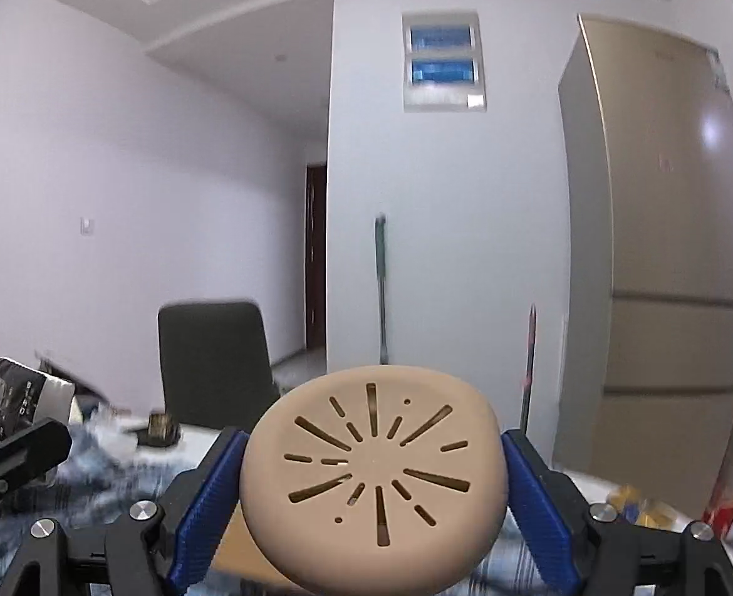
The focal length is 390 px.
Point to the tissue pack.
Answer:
(19,398)

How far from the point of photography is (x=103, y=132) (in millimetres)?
1613

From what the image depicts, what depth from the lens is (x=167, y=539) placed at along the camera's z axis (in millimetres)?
61

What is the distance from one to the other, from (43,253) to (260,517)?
196.5 cm

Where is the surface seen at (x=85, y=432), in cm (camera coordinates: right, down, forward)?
(-37.6, 17.0, 38.9)

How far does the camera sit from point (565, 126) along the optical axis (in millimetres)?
1203

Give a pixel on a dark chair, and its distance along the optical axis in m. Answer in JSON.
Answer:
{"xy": [213, 364], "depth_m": 1.144}

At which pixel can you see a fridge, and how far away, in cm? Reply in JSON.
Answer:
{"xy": [677, 262], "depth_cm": 75.7}

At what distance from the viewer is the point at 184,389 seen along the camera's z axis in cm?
113.7

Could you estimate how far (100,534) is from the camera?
0.196ft

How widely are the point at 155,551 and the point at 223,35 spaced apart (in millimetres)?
2516

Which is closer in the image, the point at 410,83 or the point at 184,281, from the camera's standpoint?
the point at 410,83

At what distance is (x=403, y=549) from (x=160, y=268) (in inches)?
98.64

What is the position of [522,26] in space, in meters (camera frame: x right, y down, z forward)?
(0.654, -1.184, 1.248)

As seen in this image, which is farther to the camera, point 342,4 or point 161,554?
point 342,4

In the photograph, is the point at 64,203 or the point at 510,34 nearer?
the point at 510,34

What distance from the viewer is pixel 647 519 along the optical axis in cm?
27.8

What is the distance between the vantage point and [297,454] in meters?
0.100

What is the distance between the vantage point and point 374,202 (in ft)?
4.845

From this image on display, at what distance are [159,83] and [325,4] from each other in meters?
1.184
